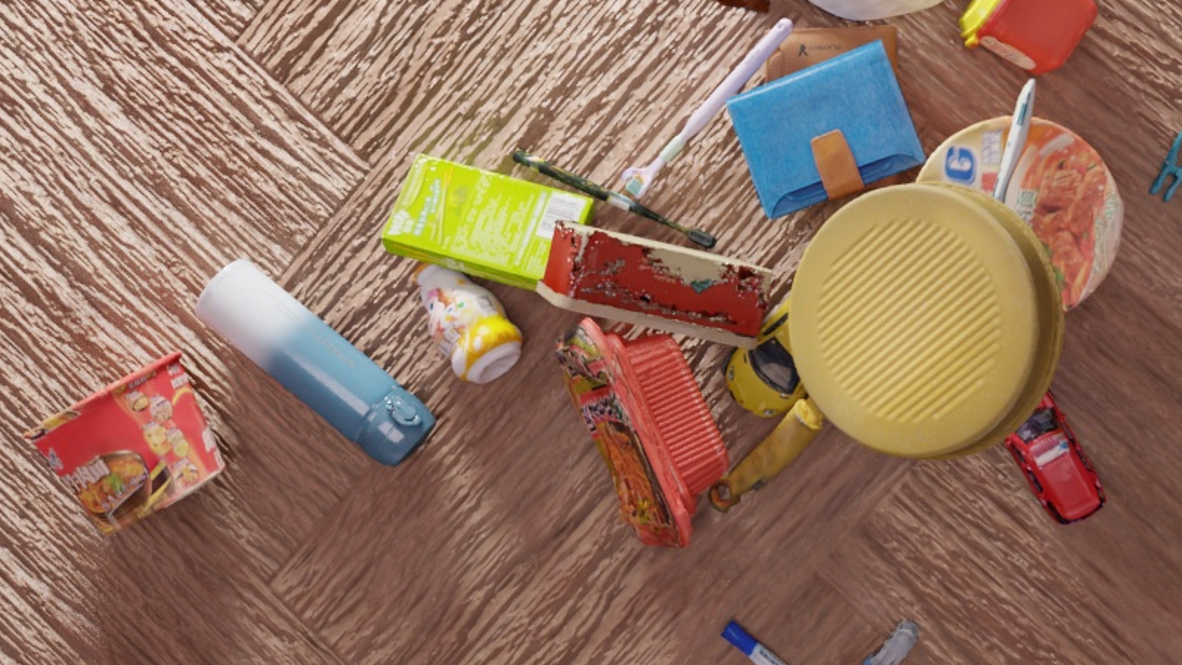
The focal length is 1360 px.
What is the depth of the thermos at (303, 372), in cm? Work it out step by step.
Opposite edges: (211, 278), (417, 447)
Real size across the line of sight: about 22.2 cm
Apparent size = sqrt((417 - 211)^2 + (447 - 278)^2) = 266 px
Depth = focal length * real size / apparent size = 1360 * 22.2 / 266 = 113.5 cm
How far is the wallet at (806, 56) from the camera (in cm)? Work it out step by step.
Opposite edges: (831, 27), (831, 200)
Real size across the line of sight: about 13.8 cm
Apparent size = 200 - 27 = 173 px
Depth = focal length * real size / apparent size = 1360 * 13.8 / 173 = 108.5 cm
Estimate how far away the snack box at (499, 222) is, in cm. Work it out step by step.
Opposite edges: (406, 176), (588, 223)
Real size across the line of sight: about 15.4 cm
Apparent size = sqrt((588 - 406)^2 + (223 - 176)^2) = 188 px
Depth = focal length * real size / apparent size = 1360 * 15.4 / 188 = 111.4 cm
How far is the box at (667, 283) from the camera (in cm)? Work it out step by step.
Opposite edges: (546, 259), (767, 309)
Real size across the line of sight: about 17.5 cm
Apparent size = sqrt((767 - 546)^2 + (309 - 259)^2) = 227 px
Depth = focal length * real size / apparent size = 1360 * 17.5 / 227 = 104.8 cm
